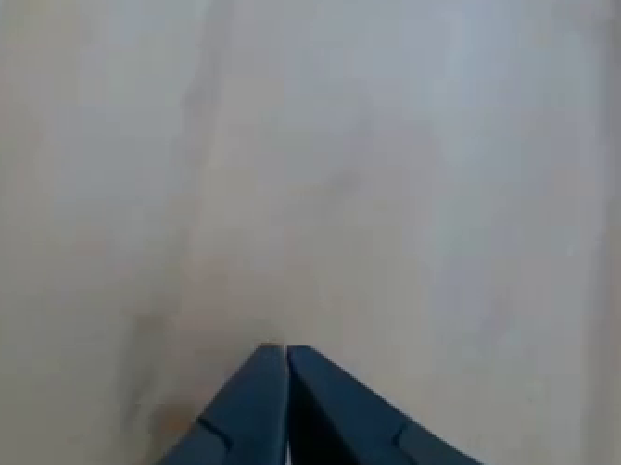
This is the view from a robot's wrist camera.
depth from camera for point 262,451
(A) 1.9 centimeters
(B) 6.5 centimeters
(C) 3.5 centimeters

B

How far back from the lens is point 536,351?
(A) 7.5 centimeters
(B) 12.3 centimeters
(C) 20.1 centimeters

B

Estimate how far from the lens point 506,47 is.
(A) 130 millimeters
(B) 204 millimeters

A

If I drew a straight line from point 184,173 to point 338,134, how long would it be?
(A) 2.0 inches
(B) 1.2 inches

B

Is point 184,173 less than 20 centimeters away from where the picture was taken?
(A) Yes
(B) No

A

